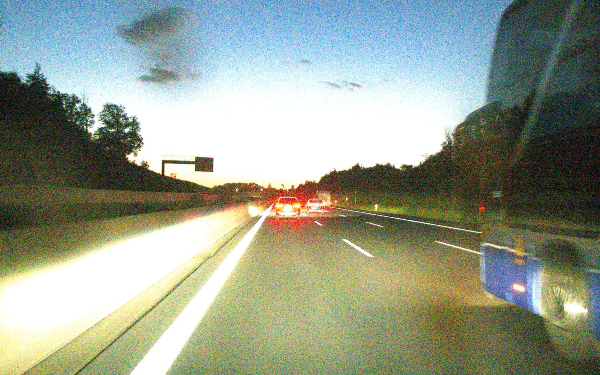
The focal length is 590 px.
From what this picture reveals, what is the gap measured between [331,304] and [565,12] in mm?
4779

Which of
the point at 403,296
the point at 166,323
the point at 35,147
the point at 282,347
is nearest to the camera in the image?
the point at 282,347

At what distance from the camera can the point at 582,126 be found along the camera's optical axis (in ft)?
17.9

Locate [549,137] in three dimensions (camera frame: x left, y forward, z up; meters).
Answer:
(-2.63, 6.20, 0.50)

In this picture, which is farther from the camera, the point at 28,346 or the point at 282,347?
the point at 282,347

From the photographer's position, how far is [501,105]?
23.0ft

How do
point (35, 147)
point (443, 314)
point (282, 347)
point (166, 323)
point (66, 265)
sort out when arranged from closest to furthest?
point (282, 347)
point (66, 265)
point (166, 323)
point (443, 314)
point (35, 147)

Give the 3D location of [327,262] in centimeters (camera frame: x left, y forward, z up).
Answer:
(-67, 1406, -172)

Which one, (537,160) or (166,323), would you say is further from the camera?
(166,323)

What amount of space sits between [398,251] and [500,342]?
35.5 ft

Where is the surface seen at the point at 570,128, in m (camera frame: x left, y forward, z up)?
(-2.63, 5.73, 0.55)

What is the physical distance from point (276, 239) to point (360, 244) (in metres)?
3.78

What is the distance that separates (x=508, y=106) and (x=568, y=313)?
2.48 metres

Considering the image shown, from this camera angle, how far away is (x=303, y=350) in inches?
234

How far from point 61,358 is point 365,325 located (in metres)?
3.46

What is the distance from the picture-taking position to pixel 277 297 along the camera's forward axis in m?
9.19

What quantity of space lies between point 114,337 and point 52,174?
69.7 meters

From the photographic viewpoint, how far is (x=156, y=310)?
7815 mm

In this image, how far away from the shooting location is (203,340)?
20.5 feet

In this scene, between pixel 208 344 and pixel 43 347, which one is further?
pixel 208 344

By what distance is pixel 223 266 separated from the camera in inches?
512

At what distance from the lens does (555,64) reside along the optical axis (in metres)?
6.16

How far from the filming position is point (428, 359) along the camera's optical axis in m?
5.70
